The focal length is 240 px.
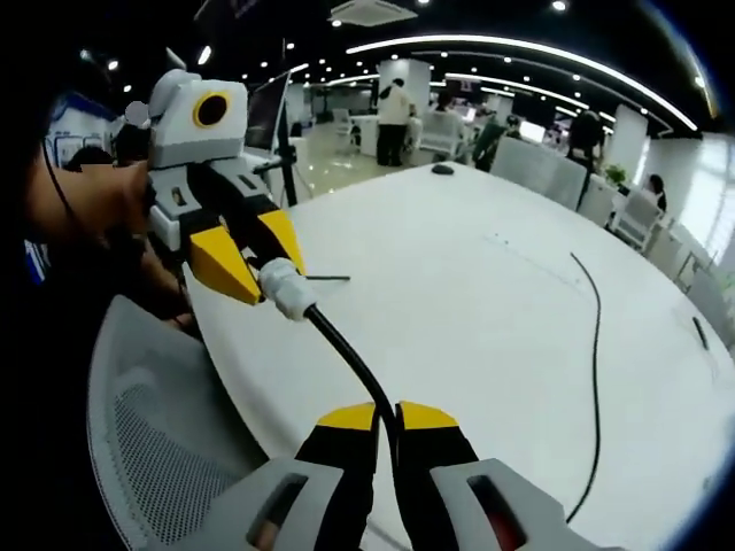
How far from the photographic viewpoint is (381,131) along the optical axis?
10.352 ft

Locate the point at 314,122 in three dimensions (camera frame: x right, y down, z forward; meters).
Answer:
(-1.536, -3.914, 4.722)

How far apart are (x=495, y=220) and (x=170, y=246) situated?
2.241 feet

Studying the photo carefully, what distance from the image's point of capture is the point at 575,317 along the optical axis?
34.1cm

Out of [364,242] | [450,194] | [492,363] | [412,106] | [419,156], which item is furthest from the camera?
[419,156]

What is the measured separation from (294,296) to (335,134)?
5383 mm

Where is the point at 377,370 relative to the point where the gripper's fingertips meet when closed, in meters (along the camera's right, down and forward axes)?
(-0.005, 0.042, 0.161)

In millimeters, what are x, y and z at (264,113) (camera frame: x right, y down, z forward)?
(-318, -483, 498)

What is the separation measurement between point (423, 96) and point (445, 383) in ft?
20.912

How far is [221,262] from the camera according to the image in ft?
0.337

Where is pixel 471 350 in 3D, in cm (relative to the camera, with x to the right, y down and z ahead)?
(12.6, 8.8, 30.5)

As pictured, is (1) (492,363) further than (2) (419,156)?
No

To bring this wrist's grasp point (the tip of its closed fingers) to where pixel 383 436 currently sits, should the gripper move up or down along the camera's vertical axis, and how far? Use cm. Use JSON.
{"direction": "down", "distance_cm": 9.8}

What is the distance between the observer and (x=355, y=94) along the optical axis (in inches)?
182.53

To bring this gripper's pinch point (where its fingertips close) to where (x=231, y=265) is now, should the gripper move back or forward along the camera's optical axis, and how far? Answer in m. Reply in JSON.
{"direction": "back", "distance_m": 0.020}

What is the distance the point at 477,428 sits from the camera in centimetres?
22.4

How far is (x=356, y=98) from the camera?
467.9 cm

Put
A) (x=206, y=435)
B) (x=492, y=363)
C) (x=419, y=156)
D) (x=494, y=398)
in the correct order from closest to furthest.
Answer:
(x=206, y=435)
(x=494, y=398)
(x=492, y=363)
(x=419, y=156)

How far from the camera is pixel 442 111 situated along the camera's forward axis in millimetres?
2382

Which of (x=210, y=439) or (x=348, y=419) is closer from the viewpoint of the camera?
(x=348, y=419)

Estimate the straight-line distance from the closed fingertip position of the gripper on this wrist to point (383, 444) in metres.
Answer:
0.138

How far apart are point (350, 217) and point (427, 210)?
0.205 m

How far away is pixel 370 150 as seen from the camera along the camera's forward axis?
3.796 meters

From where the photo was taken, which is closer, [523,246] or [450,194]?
[523,246]

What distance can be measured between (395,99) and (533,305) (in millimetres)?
3514

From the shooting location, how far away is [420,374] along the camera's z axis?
0.281m

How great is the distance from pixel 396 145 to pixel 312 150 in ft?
6.450
